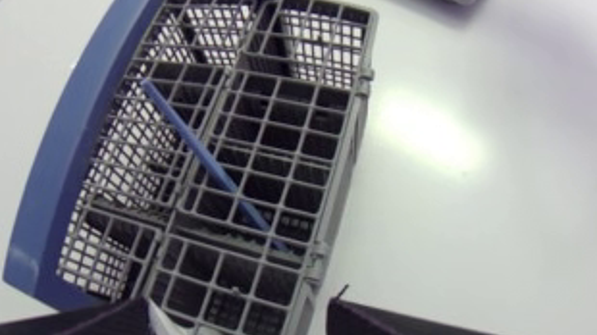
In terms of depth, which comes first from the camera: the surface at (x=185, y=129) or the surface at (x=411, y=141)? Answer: the surface at (x=185, y=129)
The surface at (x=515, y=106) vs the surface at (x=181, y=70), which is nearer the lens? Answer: the surface at (x=181, y=70)
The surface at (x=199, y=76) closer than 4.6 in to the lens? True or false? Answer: false
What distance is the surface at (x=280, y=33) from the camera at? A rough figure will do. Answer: 10 in
